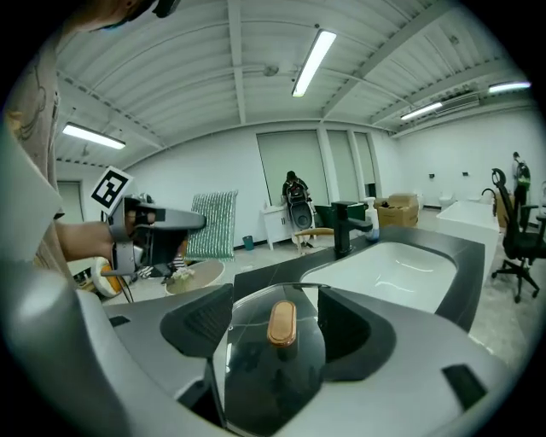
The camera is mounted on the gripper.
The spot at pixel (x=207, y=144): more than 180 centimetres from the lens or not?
yes
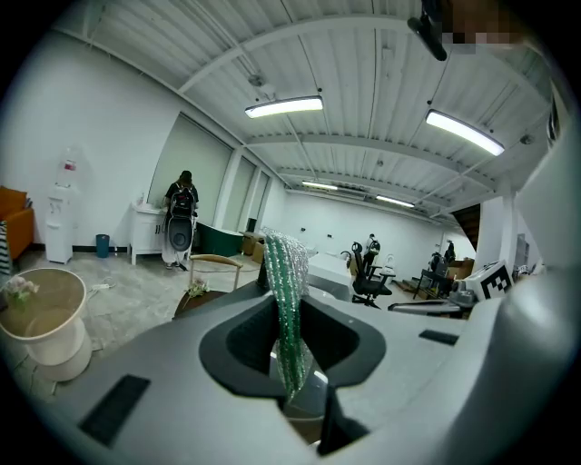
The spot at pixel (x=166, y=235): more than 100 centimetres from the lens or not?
yes
